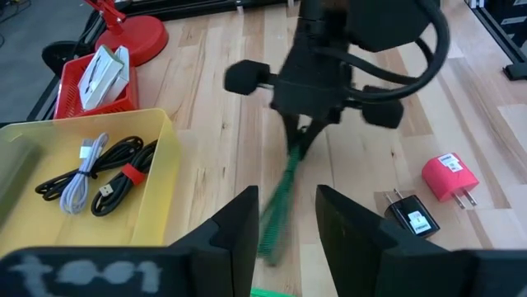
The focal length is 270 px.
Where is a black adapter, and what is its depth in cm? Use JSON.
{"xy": [407, 211], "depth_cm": 26.0}
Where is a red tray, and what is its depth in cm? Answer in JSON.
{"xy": [68, 110], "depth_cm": 39.9}
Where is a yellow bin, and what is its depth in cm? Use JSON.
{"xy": [37, 226], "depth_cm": 34.7}
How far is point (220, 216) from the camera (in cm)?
7.6
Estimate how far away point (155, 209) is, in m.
0.299
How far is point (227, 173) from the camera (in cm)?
35.3
